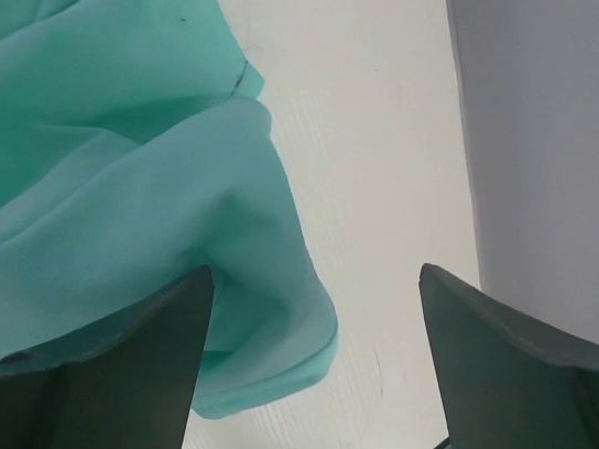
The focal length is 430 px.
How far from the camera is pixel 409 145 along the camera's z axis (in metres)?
0.340

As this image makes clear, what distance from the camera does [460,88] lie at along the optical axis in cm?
35.2

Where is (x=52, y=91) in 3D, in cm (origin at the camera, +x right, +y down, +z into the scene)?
(-12.0, -6.5, 21.4)

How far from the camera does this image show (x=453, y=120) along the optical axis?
1.162 ft

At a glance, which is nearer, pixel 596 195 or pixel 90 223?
pixel 90 223

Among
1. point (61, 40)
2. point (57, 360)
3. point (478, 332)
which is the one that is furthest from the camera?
point (61, 40)

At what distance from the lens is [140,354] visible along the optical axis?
0.092 m

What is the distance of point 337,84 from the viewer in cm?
29.9

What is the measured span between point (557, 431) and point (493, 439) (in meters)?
0.027

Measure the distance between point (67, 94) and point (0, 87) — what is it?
0.027 meters

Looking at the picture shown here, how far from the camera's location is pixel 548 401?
2.60 inches

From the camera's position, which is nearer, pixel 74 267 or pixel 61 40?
pixel 74 267

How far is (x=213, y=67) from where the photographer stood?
0.250m

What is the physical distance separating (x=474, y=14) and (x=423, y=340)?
29.7cm

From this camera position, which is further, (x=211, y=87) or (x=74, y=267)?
(x=211, y=87)

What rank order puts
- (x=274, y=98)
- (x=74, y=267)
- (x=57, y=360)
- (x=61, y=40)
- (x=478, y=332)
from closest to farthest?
1. (x=57, y=360)
2. (x=478, y=332)
3. (x=74, y=267)
4. (x=61, y=40)
5. (x=274, y=98)

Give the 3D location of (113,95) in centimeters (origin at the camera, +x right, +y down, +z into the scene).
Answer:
(-9.6, -6.7, 22.7)

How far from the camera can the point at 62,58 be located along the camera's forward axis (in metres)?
0.211

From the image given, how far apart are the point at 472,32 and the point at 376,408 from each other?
34.7cm

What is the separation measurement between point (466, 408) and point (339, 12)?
26.5cm

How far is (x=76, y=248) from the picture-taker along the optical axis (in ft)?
0.466

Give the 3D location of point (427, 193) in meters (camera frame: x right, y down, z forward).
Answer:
(0.109, -0.027, 0.360)

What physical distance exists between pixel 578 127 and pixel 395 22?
17.0 centimetres
